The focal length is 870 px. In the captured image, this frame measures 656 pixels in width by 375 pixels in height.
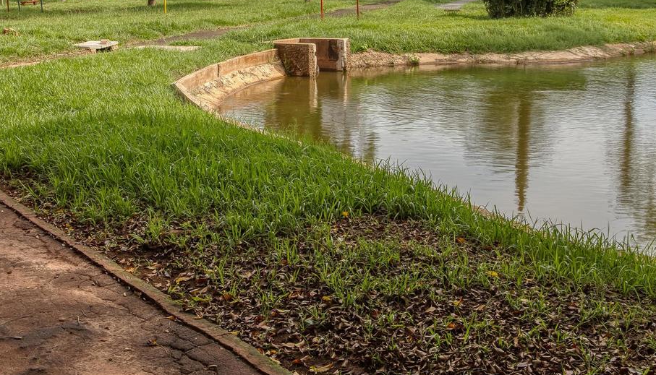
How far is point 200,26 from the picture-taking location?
22383mm

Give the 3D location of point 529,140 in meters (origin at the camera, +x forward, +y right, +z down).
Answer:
(10.01, 2.31, -0.54)

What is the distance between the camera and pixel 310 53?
1594 cm

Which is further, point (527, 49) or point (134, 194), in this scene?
point (527, 49)

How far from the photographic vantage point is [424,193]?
5.91 metres

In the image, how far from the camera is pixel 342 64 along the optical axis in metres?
16.6

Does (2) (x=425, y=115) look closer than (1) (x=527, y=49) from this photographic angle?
Yes

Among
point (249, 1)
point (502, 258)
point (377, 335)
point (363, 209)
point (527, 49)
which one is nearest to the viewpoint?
point (377, 335)

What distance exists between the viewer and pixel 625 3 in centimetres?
3223

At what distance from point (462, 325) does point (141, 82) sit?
8386 mm

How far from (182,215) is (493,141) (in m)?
5.27

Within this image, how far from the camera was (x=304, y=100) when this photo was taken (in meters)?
13.3

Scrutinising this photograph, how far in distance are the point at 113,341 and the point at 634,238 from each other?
3924 mm

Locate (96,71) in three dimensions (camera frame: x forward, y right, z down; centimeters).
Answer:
(1225, -327, -165)

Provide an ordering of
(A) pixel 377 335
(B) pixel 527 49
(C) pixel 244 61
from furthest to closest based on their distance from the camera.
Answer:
(B) pixel 527 49
(C) pixel 244 61
(A) pixel 377 335

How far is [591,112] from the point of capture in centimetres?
1186

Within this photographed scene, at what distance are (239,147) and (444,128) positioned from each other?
13.6ft

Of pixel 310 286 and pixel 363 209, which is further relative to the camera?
pixel 363 209

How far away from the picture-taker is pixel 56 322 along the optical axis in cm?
410

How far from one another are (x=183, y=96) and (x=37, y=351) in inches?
290

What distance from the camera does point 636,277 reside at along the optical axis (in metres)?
4.40

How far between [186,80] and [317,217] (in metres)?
7.30

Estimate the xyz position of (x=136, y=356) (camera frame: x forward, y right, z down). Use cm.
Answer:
(376, -83, 73)
